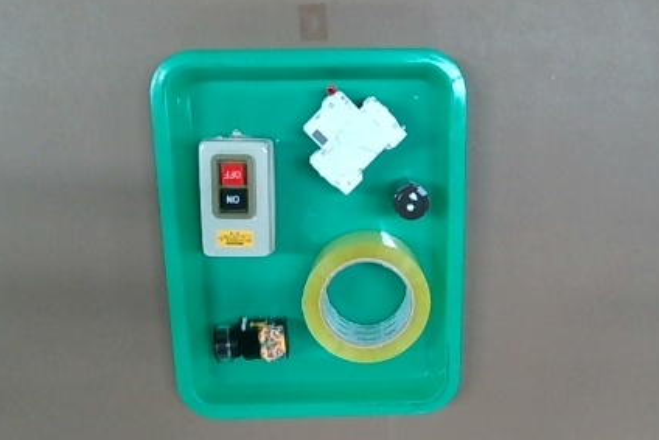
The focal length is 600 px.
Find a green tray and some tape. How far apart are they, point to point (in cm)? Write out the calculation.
Green tray: at (257, 92), depth ≈ 52.4 cm
Tape: at (361, 342), depth ≈ 53.8 cm
Difference in the image plane ≈ 23.8 cm
Depth difference = 53.8 − 52.4 = 1.4 cm
Straight-line distance = √(difference in the image plane² + depth difference²) = √(23.8² + 1.4²) = 23.8 cm
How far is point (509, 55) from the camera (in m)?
0.525
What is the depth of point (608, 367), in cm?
59.9
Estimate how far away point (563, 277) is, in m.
0.575
